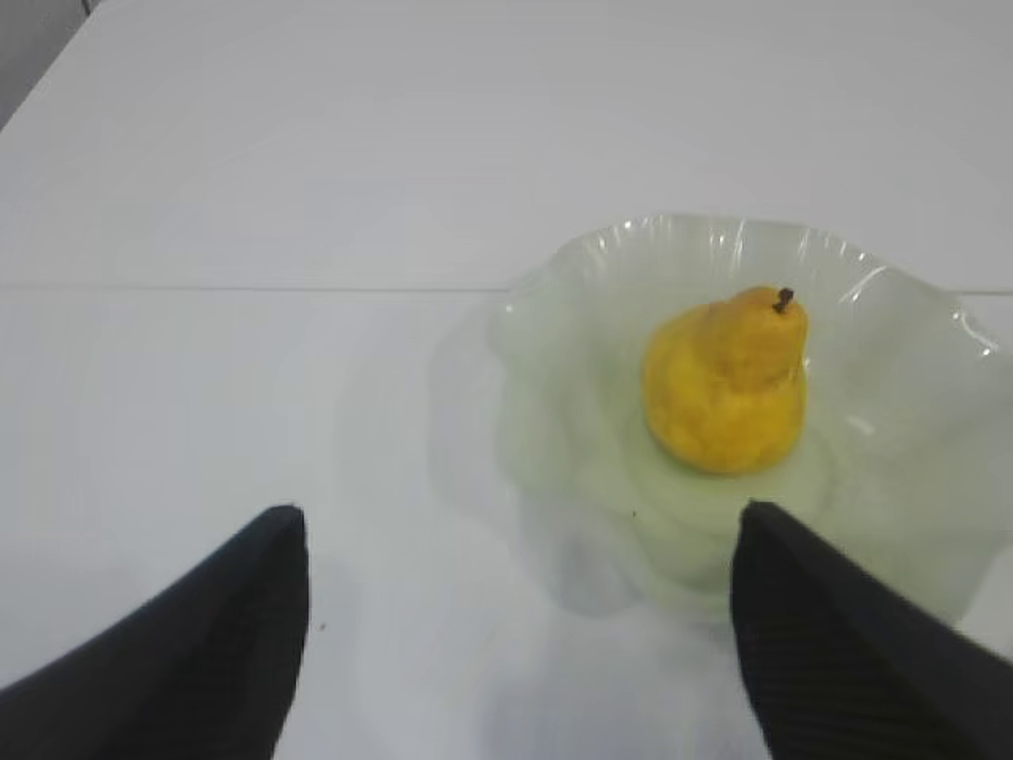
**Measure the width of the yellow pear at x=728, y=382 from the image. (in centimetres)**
Roughly 6.8 cm

